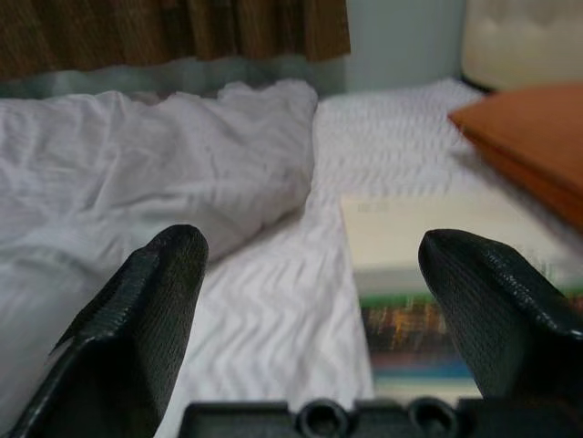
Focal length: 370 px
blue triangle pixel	not found
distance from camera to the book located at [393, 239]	391 mm
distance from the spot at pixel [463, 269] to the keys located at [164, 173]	no keys in view
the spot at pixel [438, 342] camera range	276 mm
